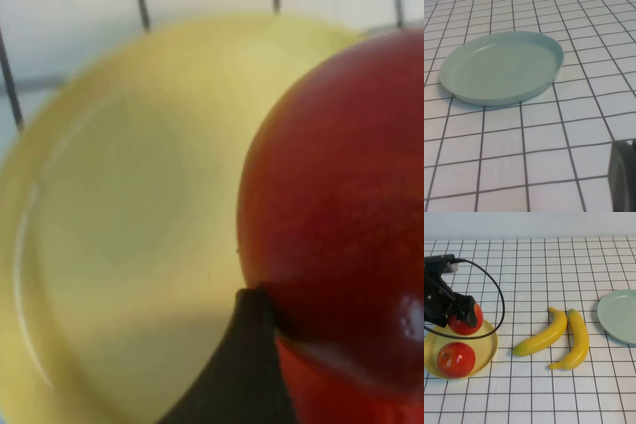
<question>How far away does pixel (262,371) sit from the point where this was shot?</question>
<answer>83 mm.</answer>
<question>Determine whether the yellow plate @ (122,203) or pixel (302,345) is closer to the camera.</question>
<answer>Closer: pixel (302,345)</answer>
<question>I'd like the distance from the camera to pixel (85,266).</question>
<answer>205 mm.</answer>
<question>How far does the camera sit from pixel (7,65)?</question>
<answer>I'd estimate 195 mm.</answer>
<question>If I drew a straight line from pixel (273,58) to the yellow plate @ (122,203), how long would it be?</question>
<answer>Close to 79 mm.</answer>
<question>What is the depth value of pixel (95,252)?</question>
<answer>205 mm from the camera.</answer>
